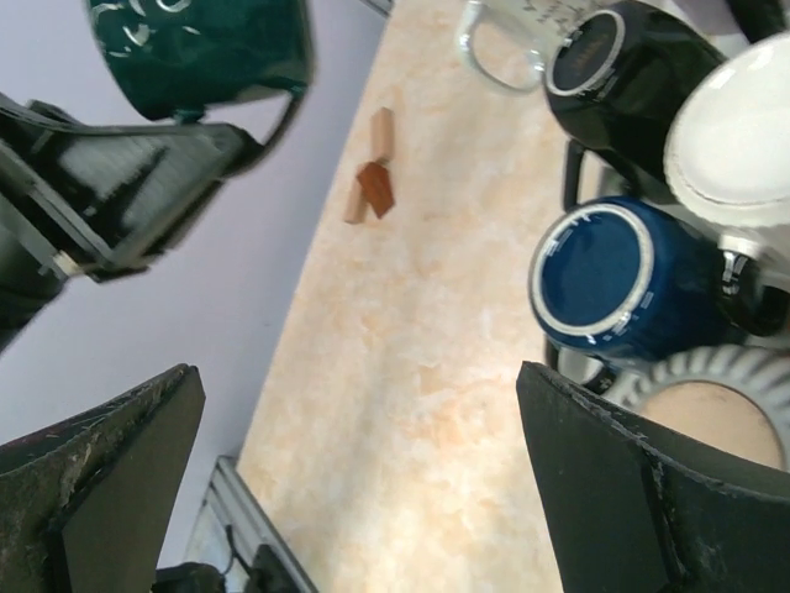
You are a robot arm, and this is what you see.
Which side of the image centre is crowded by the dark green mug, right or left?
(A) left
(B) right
(A) left
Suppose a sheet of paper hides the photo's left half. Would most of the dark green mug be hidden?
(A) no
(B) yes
(B) yes
